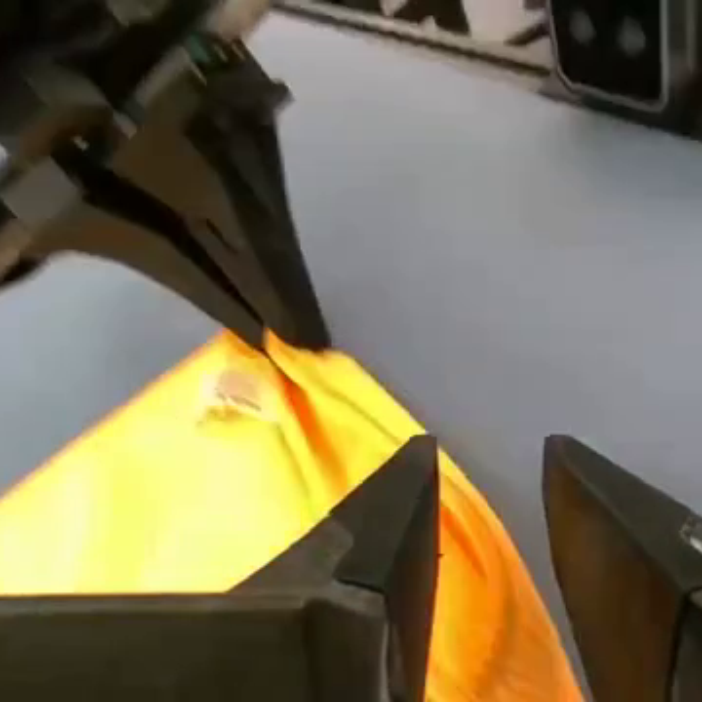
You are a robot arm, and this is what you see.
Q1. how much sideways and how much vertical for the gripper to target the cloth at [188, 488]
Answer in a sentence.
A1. Relative to where the gripper currently aims, the cloth at [188, 488] lies 0.080 metres left and 0.042 metres down.

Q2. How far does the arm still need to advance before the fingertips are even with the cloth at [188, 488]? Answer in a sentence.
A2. The cloth at [188, 488] lies ahead of the gripper tips, along the gripper axis, by 0.061 metres.

